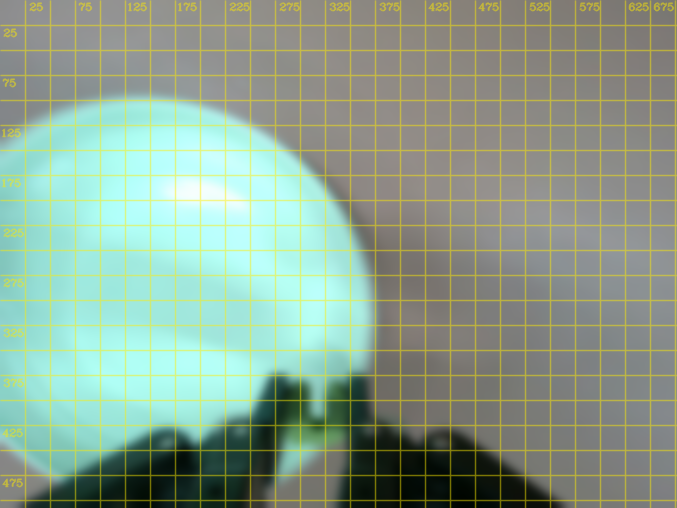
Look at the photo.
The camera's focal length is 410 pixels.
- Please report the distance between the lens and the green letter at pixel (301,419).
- 5.9 inches
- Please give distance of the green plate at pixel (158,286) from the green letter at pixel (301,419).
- 4.3 inches
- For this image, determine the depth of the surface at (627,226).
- 8.6 inches
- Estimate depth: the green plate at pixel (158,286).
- 8.2 inches
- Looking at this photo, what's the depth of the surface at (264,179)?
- 7.7 inches
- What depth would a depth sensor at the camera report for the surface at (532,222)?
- 8.5 inches
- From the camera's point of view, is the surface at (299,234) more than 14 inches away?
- no
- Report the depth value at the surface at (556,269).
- 8.7 inches
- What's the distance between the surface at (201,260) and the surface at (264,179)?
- 2.1 inches
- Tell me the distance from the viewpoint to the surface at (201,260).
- 8.2 inches
